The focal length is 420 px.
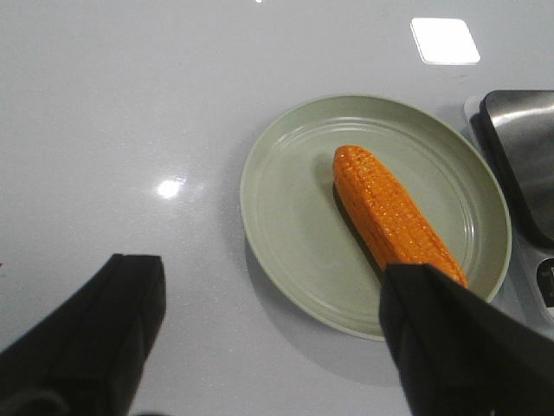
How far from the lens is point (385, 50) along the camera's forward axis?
433 millimetres

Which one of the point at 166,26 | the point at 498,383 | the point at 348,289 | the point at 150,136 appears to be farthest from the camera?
the point at 166,26

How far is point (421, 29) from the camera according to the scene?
1.500 ft

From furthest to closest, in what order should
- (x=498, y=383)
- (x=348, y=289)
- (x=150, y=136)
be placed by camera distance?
(x=150, y=136) → (x=348, y=289) → (x=498, y=383)

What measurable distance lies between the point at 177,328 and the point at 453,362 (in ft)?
0.757

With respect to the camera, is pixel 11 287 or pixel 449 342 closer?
pixel 449 342

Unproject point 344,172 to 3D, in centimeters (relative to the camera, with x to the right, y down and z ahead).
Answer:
(4.8, -1.1, 30.6)

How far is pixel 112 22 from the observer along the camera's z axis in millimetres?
411

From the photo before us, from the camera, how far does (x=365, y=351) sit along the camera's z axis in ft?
0.935

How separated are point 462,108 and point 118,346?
366mm

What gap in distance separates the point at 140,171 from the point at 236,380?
16.9 centimetres

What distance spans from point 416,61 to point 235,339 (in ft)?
1.051

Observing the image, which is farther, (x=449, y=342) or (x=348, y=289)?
(x=348, y=289)

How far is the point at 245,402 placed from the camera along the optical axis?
0.860 ft

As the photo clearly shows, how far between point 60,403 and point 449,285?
0.077m

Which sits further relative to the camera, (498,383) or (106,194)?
(106,194)

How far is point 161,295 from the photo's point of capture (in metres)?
0.106

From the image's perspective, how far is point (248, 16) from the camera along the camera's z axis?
1.432ft

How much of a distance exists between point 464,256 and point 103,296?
284 mm

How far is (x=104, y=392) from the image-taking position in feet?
0.234

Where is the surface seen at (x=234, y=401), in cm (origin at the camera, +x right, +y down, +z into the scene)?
(-2.7, 13.0, 26.1)

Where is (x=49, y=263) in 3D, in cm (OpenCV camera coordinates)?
(-15.4, 5.1, 29.0)

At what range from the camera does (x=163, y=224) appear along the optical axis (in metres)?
0.312
